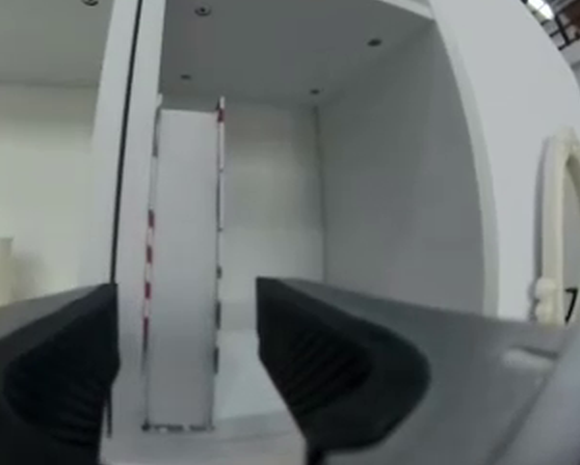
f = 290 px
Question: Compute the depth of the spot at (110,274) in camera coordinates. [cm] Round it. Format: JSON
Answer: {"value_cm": 13}

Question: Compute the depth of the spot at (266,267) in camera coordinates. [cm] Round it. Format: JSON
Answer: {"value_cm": 43}

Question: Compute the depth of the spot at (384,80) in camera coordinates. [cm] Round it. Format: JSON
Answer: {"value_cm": 32}

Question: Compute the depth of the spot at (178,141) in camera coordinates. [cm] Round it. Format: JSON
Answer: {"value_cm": 14}

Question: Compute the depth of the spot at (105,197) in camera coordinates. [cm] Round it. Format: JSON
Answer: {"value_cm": 12}

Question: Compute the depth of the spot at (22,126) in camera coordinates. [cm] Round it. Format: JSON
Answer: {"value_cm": 26}

